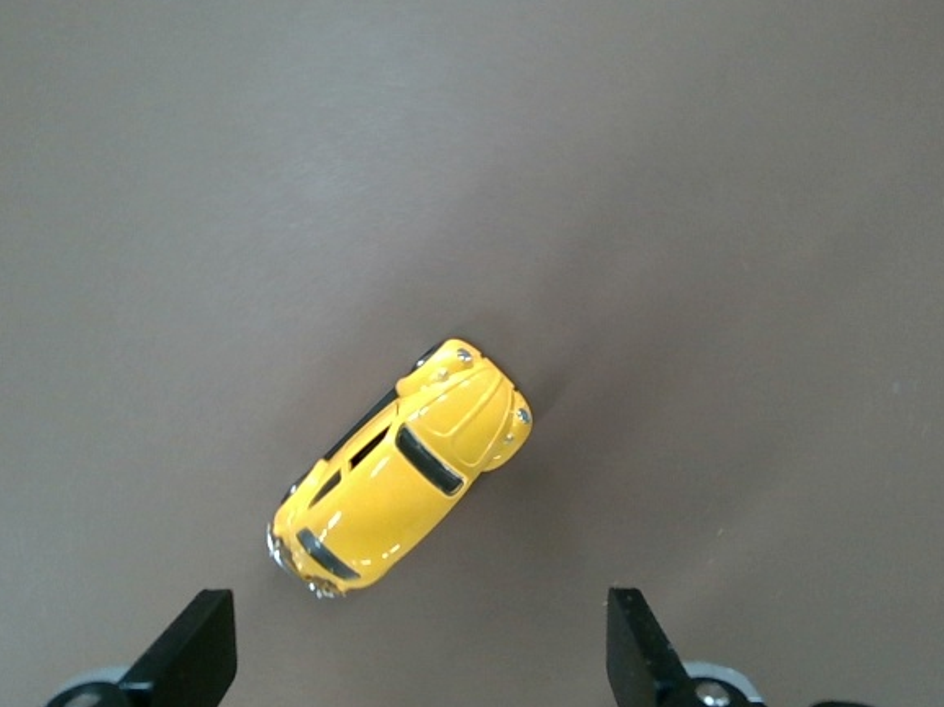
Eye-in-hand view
Along its own axes, the gripper should go toward the yellow beetle car seen at (400, 467) by 1.0 centimeters left and 2.4 centimeters up.
Along where the gripper points, the separation between its tips and the yellow beetle car seen at (400, 467) is 4.2 centimeters.
